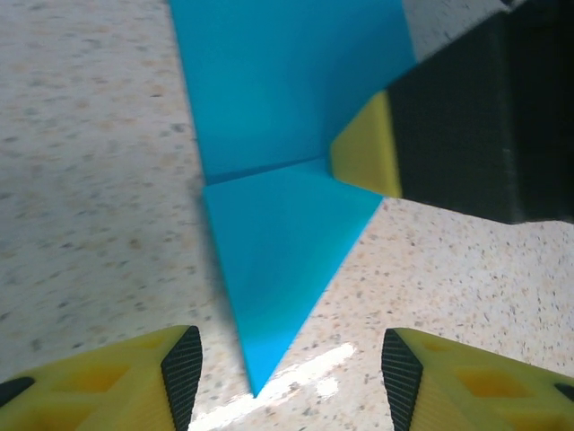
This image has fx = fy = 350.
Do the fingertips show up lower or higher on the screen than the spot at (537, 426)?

higher

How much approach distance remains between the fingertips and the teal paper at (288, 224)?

8.0 cm

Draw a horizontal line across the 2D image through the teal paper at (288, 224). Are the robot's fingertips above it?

no

